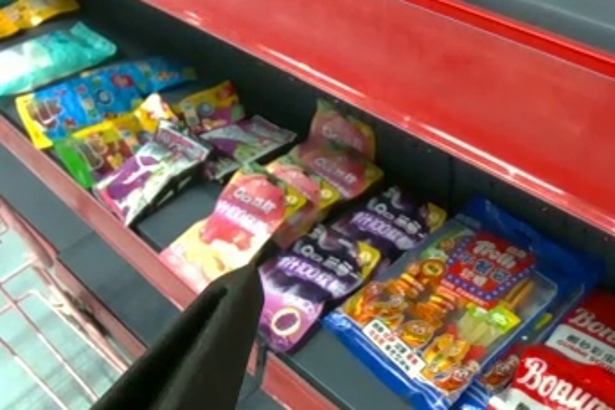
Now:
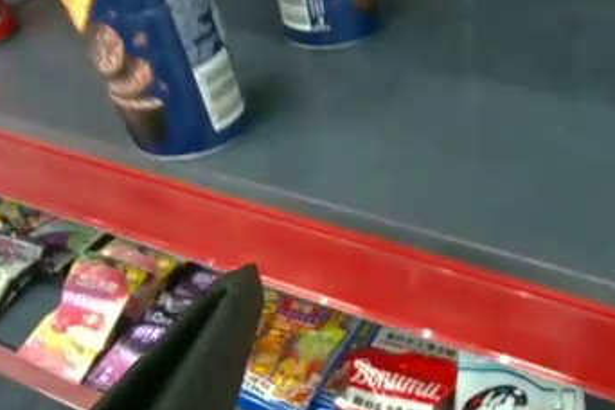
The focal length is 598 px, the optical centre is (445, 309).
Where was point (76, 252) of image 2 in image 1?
[241, 163]
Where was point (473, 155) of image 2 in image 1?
out of view
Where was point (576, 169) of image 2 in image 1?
out of view
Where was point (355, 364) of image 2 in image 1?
[526, 362]
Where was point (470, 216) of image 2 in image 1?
out of view
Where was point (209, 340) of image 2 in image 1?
on the gripper
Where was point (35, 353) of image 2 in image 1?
[176, 259]
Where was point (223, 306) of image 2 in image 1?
on the gripper
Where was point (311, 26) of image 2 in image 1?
out of view
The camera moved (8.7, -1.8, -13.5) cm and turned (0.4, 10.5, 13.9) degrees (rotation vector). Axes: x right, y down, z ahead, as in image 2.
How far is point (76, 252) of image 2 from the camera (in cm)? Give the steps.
Same point in image 1: (241, 163)
Lens distortion: small
With the camera's turn undone = (241, 163) rotated by (-0.4, -10.5, -13.9) degrees = (78, 226)
Shift in y = 226 - 252 = -26 px
Pixels from centre = 226 - 309 = -83 px
Depth = (focal length * move down - pixels from centre * move ahead) / shift = (598 * (-1.8) - (-83) * (-13.5)) / (-26) = (-1076.4 - 1120.5) / (-26) = -2196.9 / (-26) = 84.5 cm
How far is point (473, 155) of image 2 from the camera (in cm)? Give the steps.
Same point in image 1: out of view, so can't triangulate
Depth by eye ≈ 31.5 cm
